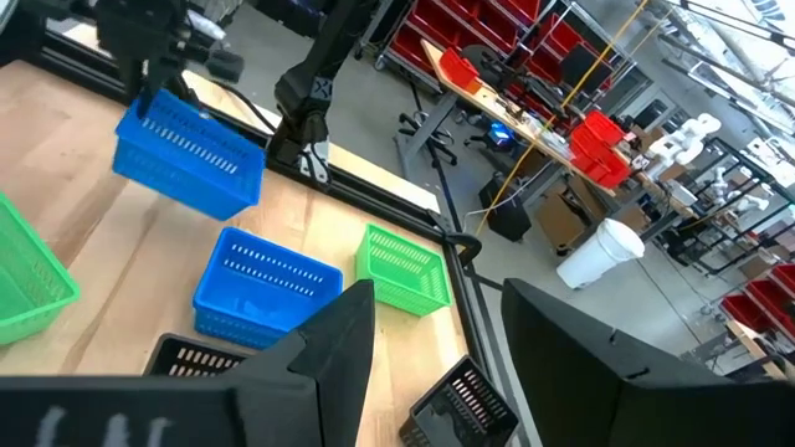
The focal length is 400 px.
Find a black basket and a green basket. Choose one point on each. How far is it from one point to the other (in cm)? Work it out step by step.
Black basket: pixel (462, 415), depth ≈ 53.1 cm
Green basket: pixel (404, 267), depth ≈ 67.0 cm
Gap in the image plane ≈ 19.7 cm
Depth gap = 67.0 - 53.1 = 13.9 cm
Distance = sqrt(gap in the image plane^2 + depth gap^2) = sqrt(19.7^2 + 13.9^2) = 24.1 cm
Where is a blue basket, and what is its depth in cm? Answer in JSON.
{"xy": [200, 178], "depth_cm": 40.0}
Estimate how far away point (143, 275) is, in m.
0.420
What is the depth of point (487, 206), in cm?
306.2
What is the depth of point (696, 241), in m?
4.489
